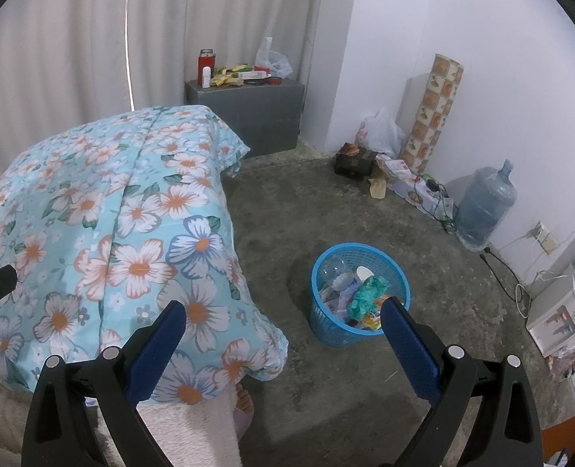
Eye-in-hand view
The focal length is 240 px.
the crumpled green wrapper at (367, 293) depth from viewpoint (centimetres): 50.6
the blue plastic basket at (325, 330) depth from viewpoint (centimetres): 55.5
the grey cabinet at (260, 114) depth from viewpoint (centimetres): 106.4
